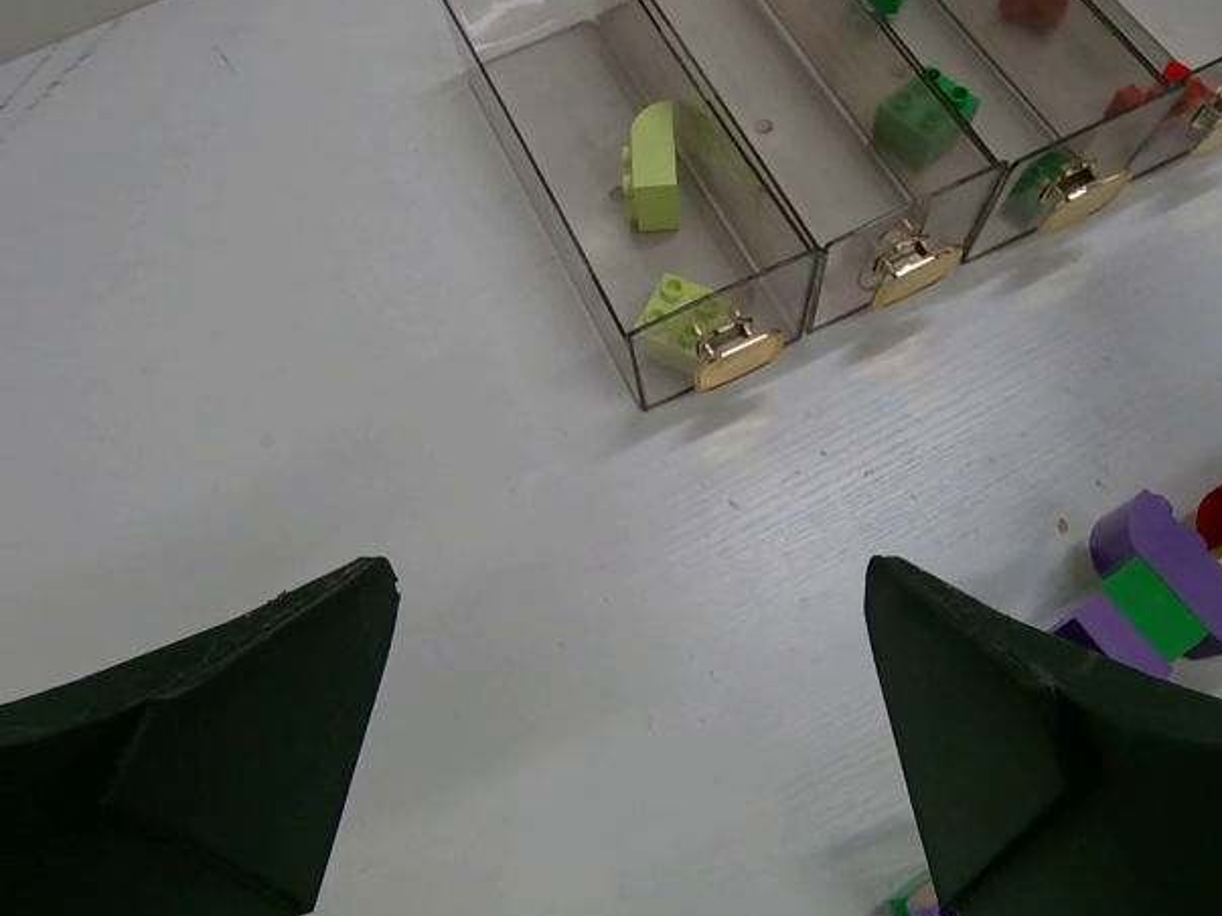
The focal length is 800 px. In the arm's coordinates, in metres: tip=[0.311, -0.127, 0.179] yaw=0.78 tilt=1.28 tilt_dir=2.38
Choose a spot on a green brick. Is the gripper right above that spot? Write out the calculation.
Green brick: pixel (1141, 596)
Where the gripper would land: (675, 693)
Gap right in the image ≈ 0.158 m
Gap up in the image ≈ 0.023 m
Image right, in the arm's axes = (cos(yaw), sin(yaw)) = (cos(0.78), sin(0.78)) = (0.711, 0.703)
Image up, in the arm's axes = (-sin(yaw), cos(yaw)) = (-0.703, 0.711)
Move = gap right × image right + gap up × image up = 0.158 × (0.711, 0.703) + 0.023 × (-0.703, 0.711) = (0.096, 0.127) m
Goal = tip + move = (0.311, -0.127) + (0.096, 0.127) = (0.407, 0.000) m
Distance to move = √(0.096² + 0.127²) = 0.159 m
Lined up (within 0.02 m)? 0.159 ≥ 0.02, so no
